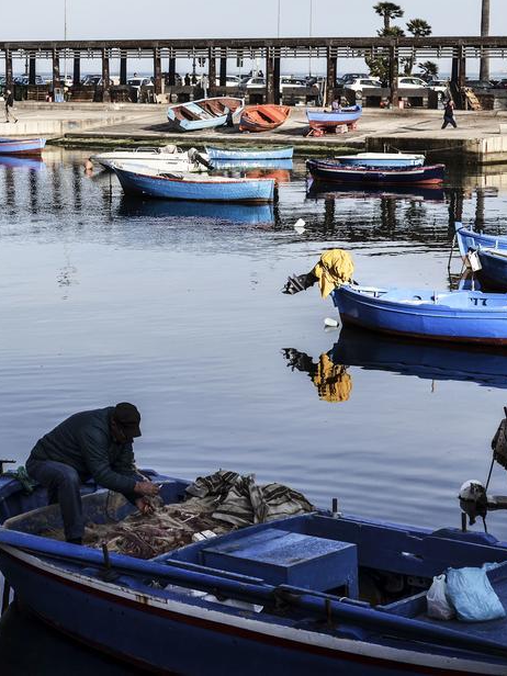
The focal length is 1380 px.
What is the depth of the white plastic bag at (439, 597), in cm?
1099.2
